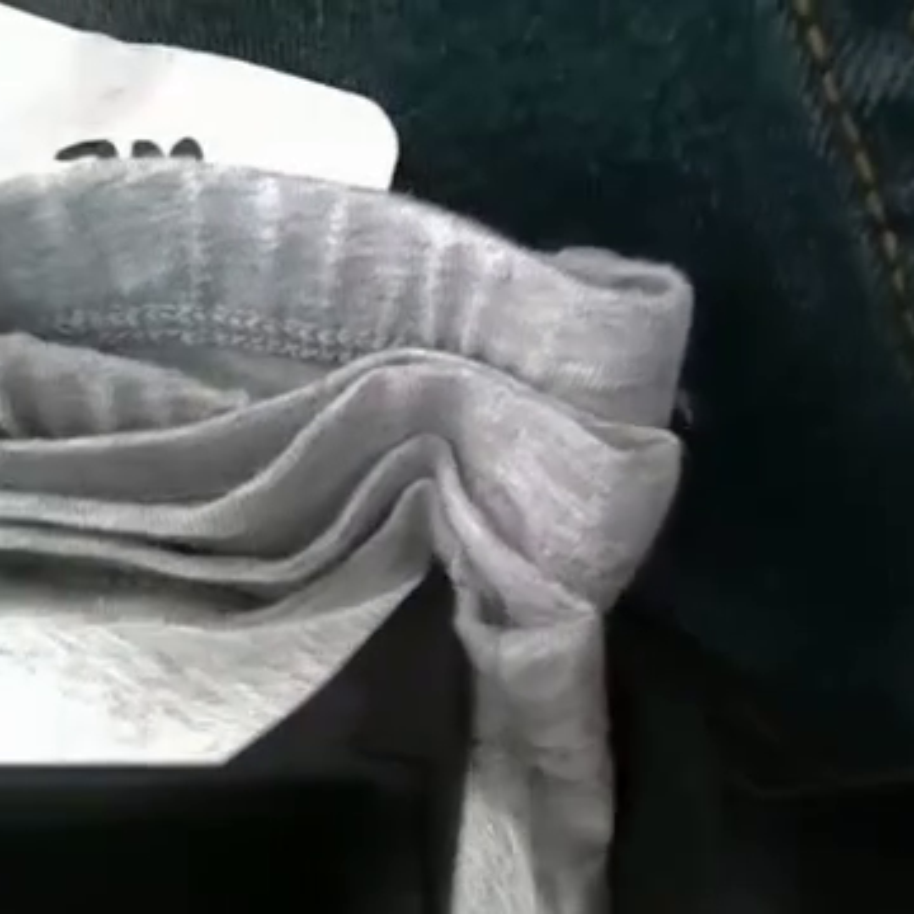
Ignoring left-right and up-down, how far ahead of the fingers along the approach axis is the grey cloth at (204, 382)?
1.0 centimeters
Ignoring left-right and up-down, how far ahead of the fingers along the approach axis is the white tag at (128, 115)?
3.5 centimeters
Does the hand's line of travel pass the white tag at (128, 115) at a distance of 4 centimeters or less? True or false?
false
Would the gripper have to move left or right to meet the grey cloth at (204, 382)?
left
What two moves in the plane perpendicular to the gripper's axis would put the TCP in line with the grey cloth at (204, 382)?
left 4.1 centimeters, up 2.7 centimeters
